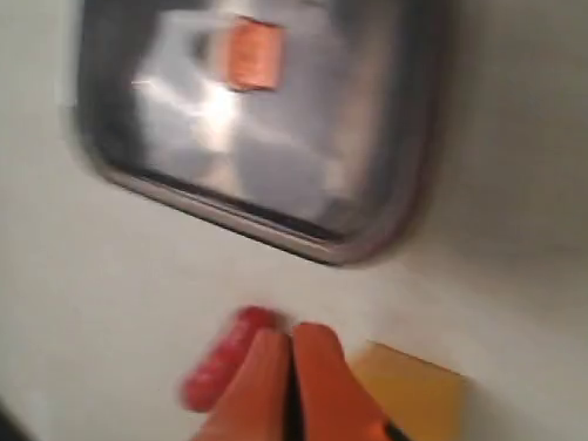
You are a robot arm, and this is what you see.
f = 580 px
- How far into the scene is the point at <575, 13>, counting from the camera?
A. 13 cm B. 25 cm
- B. 25 cm
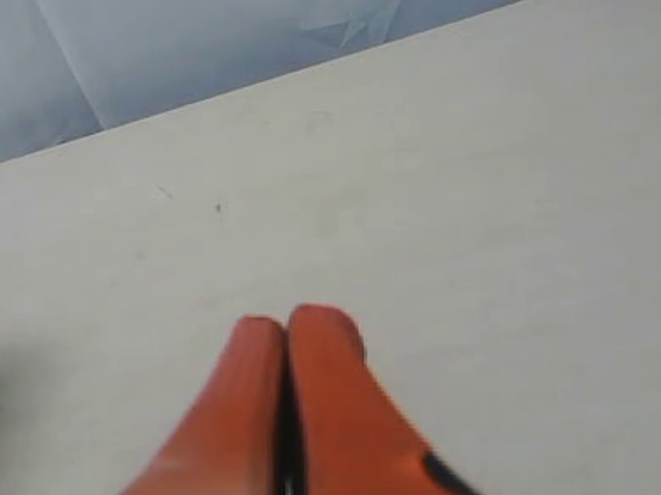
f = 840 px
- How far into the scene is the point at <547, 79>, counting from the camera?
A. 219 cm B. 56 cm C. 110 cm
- B. 56 cm
